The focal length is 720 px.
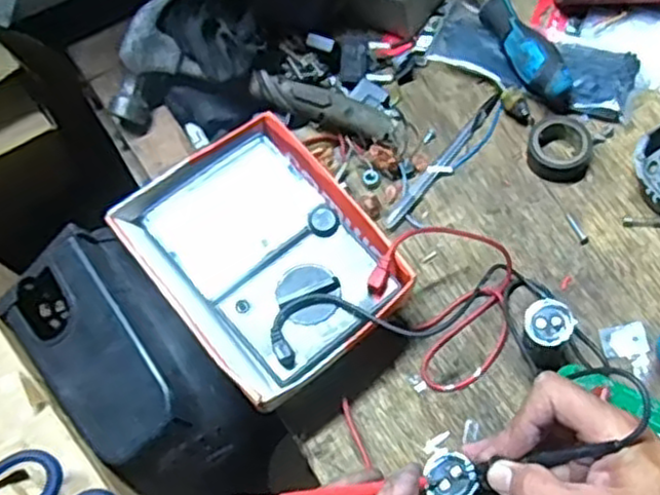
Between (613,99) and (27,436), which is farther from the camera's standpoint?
(613,99)

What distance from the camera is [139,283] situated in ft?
1.623

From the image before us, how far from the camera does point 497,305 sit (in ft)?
1.662

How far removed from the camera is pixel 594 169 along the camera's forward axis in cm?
54.8

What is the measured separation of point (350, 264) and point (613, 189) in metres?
0.223

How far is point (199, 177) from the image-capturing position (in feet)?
1.638

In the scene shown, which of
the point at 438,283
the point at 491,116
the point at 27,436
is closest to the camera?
the point at 27,436

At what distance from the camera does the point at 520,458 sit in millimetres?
376

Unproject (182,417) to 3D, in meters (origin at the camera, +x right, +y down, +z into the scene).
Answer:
(-0.087, 0.104, 0.455)

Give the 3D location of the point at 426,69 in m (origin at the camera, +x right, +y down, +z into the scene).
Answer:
(0.083, -0.150, 0.614)

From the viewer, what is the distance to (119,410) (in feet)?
1.535

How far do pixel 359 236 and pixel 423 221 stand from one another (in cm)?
8.0

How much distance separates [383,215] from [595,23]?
0.855 ft

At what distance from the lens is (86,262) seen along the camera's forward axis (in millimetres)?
491

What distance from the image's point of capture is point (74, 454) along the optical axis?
447 millimetres

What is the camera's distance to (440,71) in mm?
611

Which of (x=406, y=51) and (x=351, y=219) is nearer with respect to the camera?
(x=351, y=219)

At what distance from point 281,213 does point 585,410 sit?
234 mm

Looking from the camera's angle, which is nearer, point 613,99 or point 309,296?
point 309,296

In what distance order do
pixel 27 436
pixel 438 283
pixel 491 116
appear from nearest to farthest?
1. pixel 27 436
2. pixel 438 283
3. pixel 491 116

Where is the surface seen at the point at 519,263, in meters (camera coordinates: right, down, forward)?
(0.141, 0.011, 0.520)

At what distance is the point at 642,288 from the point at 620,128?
5.55 inches

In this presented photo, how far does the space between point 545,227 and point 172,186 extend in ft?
0.874
